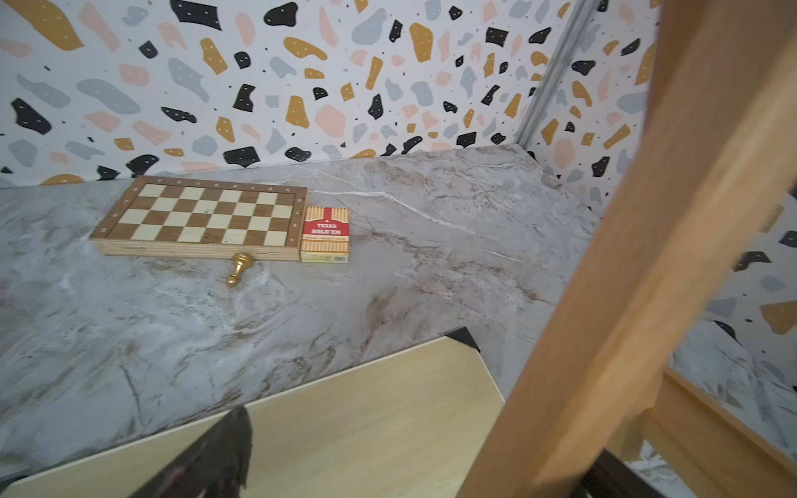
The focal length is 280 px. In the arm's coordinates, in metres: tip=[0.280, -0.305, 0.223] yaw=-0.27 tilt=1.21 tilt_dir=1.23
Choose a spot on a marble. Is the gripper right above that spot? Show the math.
Marble: at (134, 348)
Where the gripper would land: (350, 487)
Error right in the image: about -0.232 m
Error up in the image: about 0.105 m
Image right, in the arm's axes = (cos(yaw), sin(yaw)) = (cos(-0.27), sin(-0.27)) = (0.964, -0.267)
Image up, in the arm's axes = (-sin(yaw), cos(yaw)) = (0.267, 0.964)
Move = error right * image right + error up * image up = -0.232 * (0.964, -0.267) + 0.105 * (0.267, 0.964) = (-0.196, 0.163) m
Goal = tip + move = (0.280, -0.305) + (-0.196, 0.163) = (0.084, -0.142) m
Length of the move = sqrt((-0.196)^2 + 0.163^2) = 0.255 m
Lined up (within 0.02 m)? 0.255 >= 0.02, so no
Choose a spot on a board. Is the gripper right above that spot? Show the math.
Board: at (172, 216)
Where the gripper would land: (350, 487)
Error right in the image: about -0.255 m
Error up in the image: about 0.254 m
Image right, in the arm's axes = (cos(yaw), sin(yaw)) = (cos(-0.27), sin(-0.27)) = (0.964, -0.267)
Image up, in the arm's axes = (-sin(yaw), cos(yaw)) = (0.267, 0.964)
Move = error right * image right + error up * image up = -0.255 * (0.964, -0.267) + 0.254 * (0.267, 0.964) = (-0.178, 0.313) m
Goal = tip + move = (0.280, -0.305) + (-0.178, 0.313) = (0.102, 0.008) m
Length of the move = sqrt((-0.178)^2 + 0.313^2) = 0.360 m
Lined up (within 0.02 m)? 0.360 >= 0.02, so no
